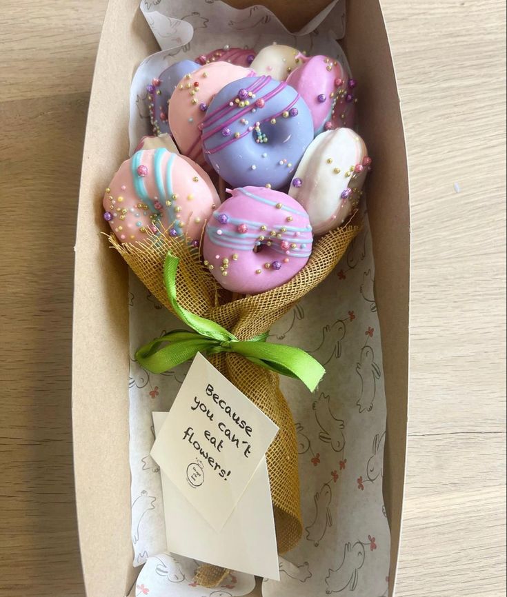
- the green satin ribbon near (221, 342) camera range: 414 mm.
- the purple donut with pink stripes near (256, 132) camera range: 409 mm.
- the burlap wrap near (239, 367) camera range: 420 mm.
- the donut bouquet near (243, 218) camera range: 394 mm.
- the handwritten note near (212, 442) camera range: 412 mm.
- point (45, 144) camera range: 463 mm.
